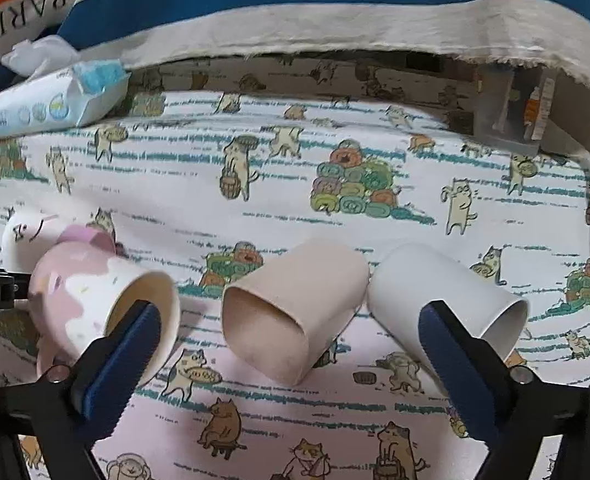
The photo places pixel [429, 374] at a depth of 22.8 centimeters.
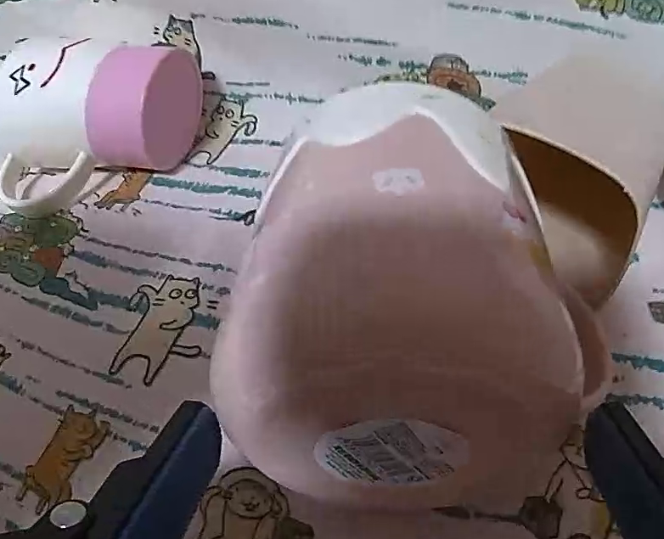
The photo places pixel [424, 98] at a depth of 13.1 centimeters.
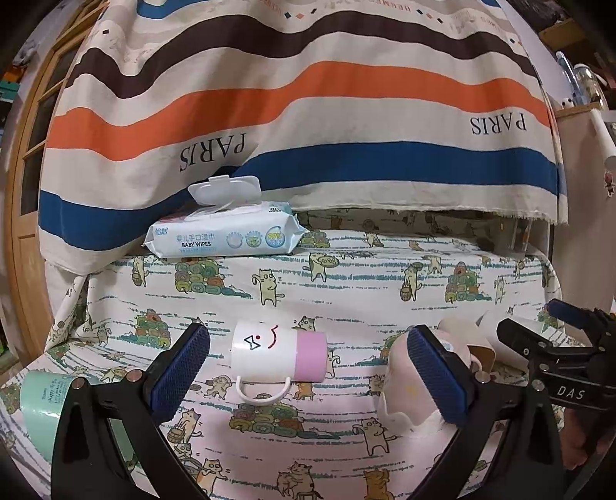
The photo places pixel [485, 210] at a depth of 32.8 centimeters.
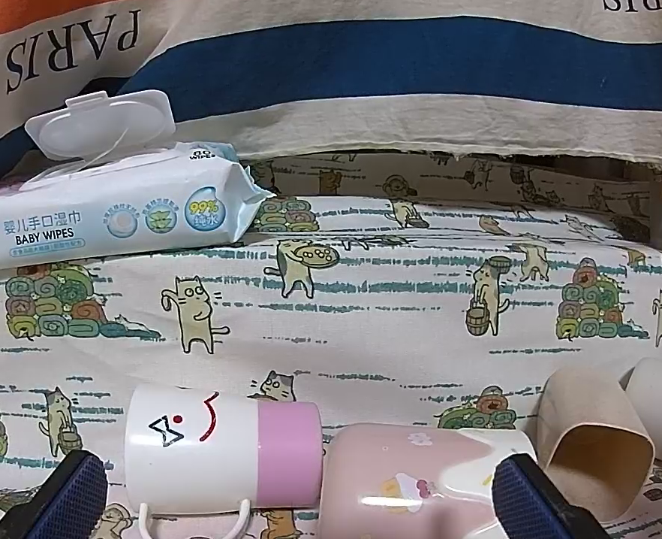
The photo places pixel [636, 252] at a depth of 33.4 centimeters.
